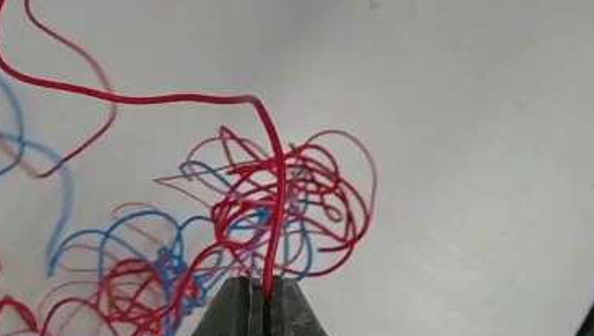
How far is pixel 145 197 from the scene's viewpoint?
1.357 feet

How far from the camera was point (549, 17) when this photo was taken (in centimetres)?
48.7

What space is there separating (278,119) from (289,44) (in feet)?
0.158

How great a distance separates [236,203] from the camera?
0.424 m

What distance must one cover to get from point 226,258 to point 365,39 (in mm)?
165

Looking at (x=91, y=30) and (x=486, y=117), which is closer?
(x=91, y=30)

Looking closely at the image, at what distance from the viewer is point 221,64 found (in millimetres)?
434

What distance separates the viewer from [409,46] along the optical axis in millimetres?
462

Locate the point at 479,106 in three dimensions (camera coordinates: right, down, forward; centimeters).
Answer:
(11.9, -4.0, 46.7)

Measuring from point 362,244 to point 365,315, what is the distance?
0.044m

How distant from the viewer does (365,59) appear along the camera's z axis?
0.455 meters

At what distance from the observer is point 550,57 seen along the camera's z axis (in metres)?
0.483

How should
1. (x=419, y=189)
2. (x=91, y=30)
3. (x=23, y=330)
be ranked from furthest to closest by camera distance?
(x=419, y=189) → (x=91, y=30) → (x=23, y=330)

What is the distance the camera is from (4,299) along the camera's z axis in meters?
0.389

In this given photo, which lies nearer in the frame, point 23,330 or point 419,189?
point 23,330

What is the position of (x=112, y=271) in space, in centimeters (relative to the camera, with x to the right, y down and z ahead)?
(-10.7, 6.1, 40.4)

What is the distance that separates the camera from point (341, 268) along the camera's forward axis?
0.433m

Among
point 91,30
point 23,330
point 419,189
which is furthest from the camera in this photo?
point 419,189

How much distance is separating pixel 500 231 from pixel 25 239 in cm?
29.4

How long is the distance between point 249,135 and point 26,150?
130mm

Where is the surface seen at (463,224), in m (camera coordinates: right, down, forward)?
(0.106, 0.037, 0.454)

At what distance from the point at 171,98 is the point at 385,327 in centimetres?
19.2
